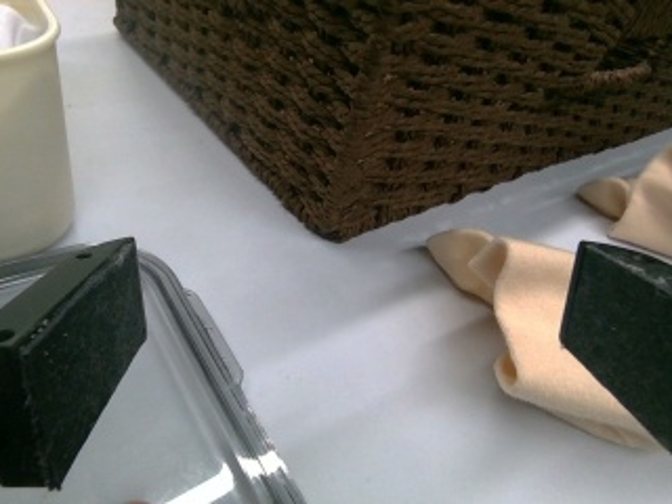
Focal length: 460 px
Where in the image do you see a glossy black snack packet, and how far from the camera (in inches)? This image doesn't seem to have a glossy black snack packet in it.
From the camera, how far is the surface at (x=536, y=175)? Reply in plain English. Maybe 11.4 inches.
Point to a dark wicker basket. (x=408, y=95)
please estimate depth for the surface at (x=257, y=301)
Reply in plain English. The camera is 6.7 inches from the surface at (x=257, y=301).
